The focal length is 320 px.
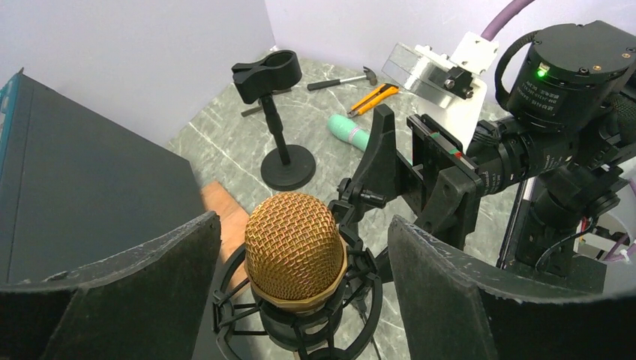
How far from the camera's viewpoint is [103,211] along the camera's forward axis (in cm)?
38.7

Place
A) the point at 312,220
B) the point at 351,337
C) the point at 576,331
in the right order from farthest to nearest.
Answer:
the point at 351,337, the point at 312,220, the point at 576,331

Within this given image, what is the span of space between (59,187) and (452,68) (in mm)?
411

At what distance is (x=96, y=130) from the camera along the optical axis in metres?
0.477

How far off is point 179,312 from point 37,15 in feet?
1.975

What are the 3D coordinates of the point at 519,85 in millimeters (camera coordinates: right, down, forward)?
(147, -70, 233)

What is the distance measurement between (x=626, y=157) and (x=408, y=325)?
0.281m

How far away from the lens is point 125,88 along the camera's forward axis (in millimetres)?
624

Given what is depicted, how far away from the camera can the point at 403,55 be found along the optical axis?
0.213m

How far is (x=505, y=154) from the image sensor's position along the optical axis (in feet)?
0.807

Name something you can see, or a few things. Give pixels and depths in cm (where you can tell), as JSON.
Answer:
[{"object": "gold mesh-headed microphone", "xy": [295, 249]}, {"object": "black shock mount", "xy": [300, 319], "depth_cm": 15.8}]

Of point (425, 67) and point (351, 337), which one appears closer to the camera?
point (425, 67)

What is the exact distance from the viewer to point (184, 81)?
73.2 centimetres

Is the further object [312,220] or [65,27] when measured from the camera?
[65,27]

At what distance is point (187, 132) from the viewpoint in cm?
75.6

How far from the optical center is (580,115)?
0.223 metres

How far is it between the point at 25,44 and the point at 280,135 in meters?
0.401

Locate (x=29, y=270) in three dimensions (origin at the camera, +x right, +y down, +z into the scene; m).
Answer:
(-0.249, 0.076, 0.277)
